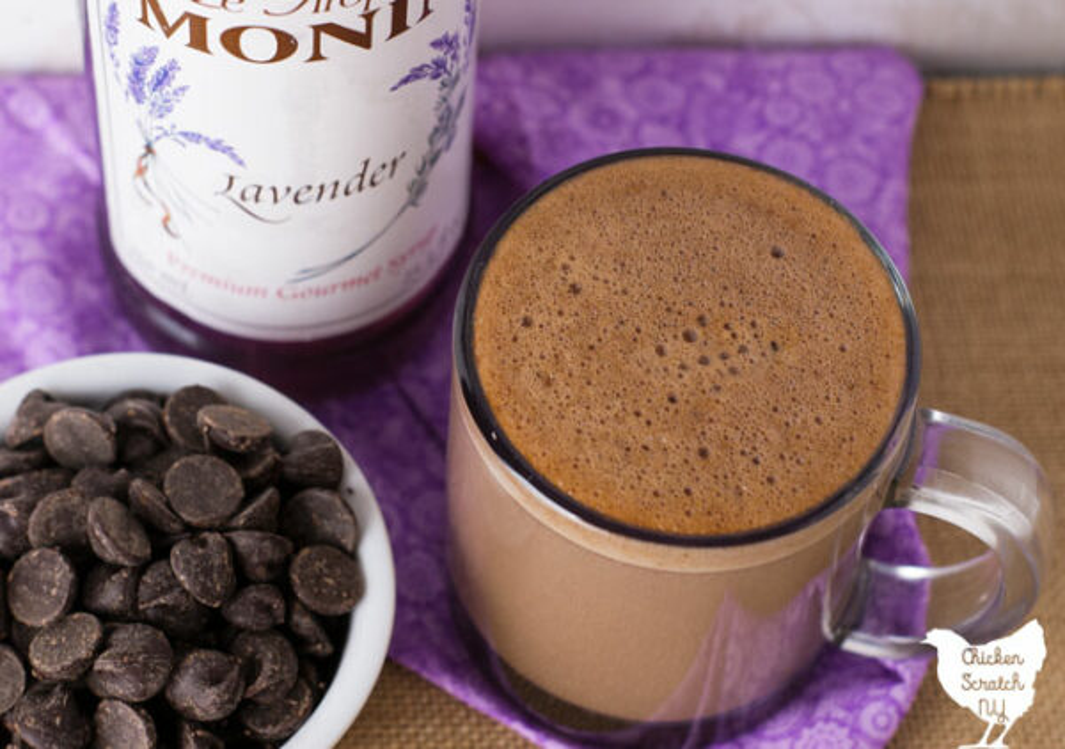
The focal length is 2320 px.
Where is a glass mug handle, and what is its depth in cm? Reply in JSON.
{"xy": [975, 506], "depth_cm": 42.9}
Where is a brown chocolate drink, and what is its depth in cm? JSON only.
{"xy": [671, 433], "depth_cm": 41.2}
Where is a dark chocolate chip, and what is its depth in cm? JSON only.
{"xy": [169, 602], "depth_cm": 43.3}
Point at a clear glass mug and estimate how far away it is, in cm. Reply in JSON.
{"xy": [725, 586], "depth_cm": 41.6}
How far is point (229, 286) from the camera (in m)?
0.486
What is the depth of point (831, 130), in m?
0.555
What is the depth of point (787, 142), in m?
0.553
